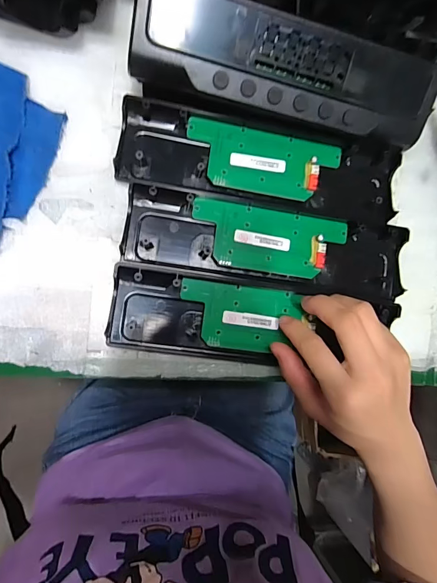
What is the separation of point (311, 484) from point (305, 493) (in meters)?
0.032

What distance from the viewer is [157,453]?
39.9 centimetres

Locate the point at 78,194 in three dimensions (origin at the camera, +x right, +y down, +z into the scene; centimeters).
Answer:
(-11.8, -8.2, 30.5)

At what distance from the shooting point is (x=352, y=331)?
0.246m

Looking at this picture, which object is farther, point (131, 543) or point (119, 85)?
point (119, 85)

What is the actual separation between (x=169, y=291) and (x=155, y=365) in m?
0.065

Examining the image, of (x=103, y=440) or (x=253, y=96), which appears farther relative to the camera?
(x=103, y=440)

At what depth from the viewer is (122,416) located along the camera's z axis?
0.459 meters

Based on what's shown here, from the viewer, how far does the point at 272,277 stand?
12.71 inches

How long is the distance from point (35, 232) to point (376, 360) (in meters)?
0.278

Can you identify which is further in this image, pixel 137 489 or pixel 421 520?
pixel 137 489

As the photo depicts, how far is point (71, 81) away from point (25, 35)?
0.175 feet

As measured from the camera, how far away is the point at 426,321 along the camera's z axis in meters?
0.349

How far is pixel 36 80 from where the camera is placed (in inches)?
11.77

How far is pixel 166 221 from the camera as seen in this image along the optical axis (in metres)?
0.311

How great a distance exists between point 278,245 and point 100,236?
153 millimetres

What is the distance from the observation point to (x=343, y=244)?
0.327m

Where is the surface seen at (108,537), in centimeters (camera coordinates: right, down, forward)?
(-8.2, 18.3, 27.0)

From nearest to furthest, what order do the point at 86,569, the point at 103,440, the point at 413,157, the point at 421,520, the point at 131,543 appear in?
the point at 86,569 → the point at 131,543 → the point at 421,520 → the point at 413,157 → the point at 103,440

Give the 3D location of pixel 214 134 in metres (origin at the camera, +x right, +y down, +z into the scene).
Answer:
(-0.003, -0.135, 0.314)

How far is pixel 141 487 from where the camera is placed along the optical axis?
376mm

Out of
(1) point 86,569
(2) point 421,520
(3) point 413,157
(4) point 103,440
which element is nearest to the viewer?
(1) point 86,569

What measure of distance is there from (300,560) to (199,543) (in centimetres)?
7.7
